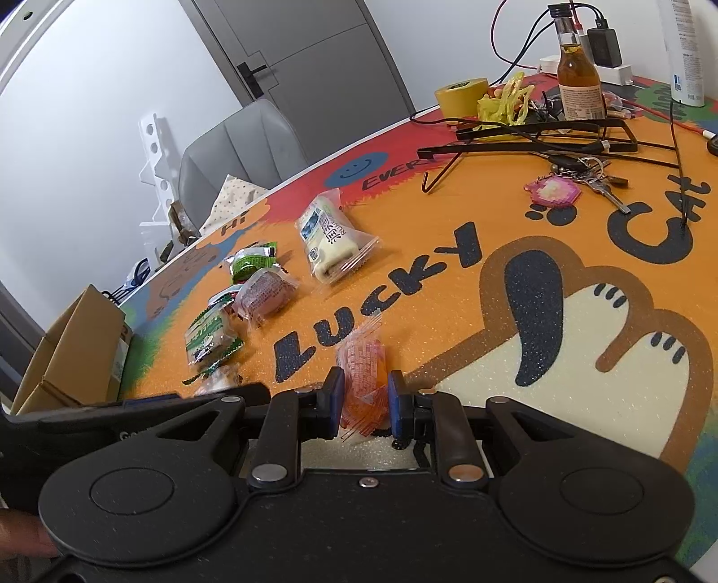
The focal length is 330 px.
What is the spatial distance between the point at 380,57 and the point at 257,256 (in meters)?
1.861

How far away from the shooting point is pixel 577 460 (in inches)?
2.12

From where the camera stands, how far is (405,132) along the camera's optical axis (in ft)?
1.571

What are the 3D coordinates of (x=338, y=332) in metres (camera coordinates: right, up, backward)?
(-0.020, -0.025, -0.228)

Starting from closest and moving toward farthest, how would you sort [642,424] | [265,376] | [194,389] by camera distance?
[642,424] < [265,376] < [194,389]

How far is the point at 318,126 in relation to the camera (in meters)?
1.773

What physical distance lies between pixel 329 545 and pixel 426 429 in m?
0.059

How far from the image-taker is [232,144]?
1001mm

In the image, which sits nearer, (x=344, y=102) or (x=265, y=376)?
(x=265, y=376)

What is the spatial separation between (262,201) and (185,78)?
1.614 m

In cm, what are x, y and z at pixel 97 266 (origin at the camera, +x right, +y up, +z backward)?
(-196.1, 21.7, -184.2)

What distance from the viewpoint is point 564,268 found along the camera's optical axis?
181mm

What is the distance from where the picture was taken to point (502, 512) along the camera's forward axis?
0.045m

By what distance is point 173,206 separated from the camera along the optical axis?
1603 millimetres

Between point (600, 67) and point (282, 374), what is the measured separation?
0.631 meters

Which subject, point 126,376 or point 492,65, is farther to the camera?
point 492,65

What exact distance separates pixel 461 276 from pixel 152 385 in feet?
1.039

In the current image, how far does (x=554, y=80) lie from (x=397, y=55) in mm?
1426

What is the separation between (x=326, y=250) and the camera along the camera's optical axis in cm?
25.8

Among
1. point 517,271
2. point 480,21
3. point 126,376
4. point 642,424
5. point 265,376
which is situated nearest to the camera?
point 642,424

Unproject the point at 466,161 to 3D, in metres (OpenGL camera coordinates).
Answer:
(0.105, 0.143, -0.326)

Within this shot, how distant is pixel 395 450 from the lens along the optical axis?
0.150 metres

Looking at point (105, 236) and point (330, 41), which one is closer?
point (330, 41)
